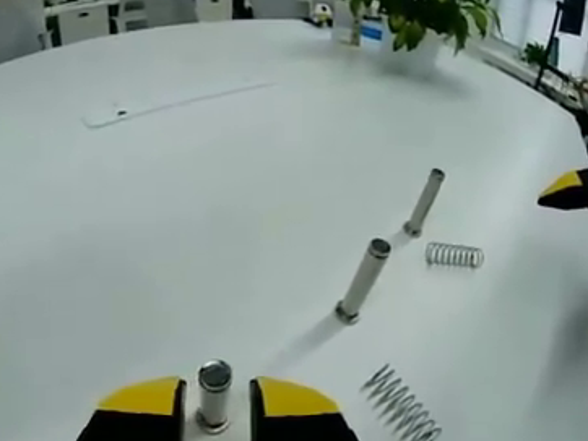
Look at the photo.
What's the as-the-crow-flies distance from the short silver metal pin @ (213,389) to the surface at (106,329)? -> Estimated: 3.9 inches.
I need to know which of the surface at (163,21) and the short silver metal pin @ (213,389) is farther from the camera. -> The surface at (163,21), I'd say.
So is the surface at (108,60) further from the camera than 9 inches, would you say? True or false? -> True
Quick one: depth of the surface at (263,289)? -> 8.3 inches.
